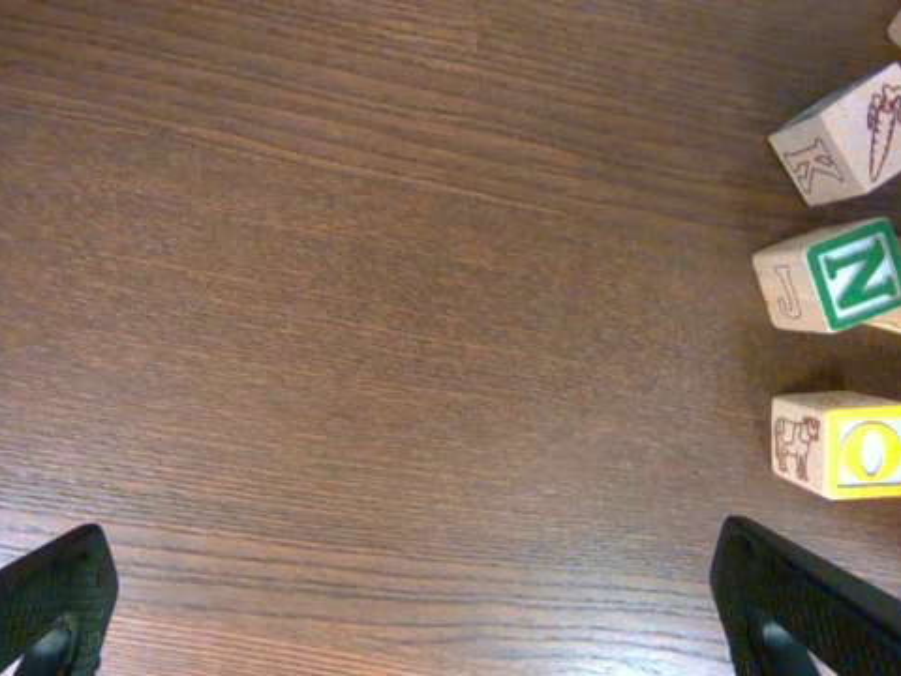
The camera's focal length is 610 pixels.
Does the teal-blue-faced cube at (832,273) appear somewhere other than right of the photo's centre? No.
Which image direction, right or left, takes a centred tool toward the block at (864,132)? Right.
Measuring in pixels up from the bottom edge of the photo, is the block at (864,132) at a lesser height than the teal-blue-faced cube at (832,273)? No.
